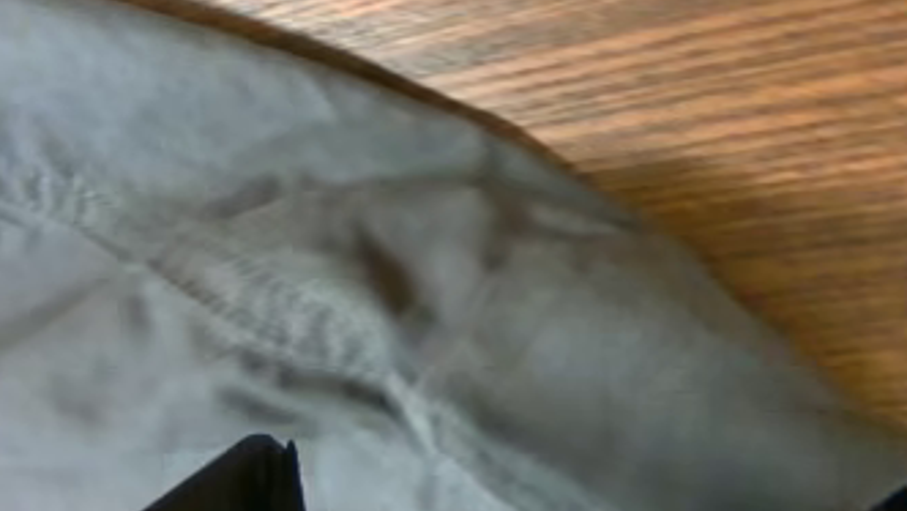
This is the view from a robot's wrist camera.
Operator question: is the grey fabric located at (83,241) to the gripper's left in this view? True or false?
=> true
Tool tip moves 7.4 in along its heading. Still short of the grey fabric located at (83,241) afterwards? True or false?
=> false
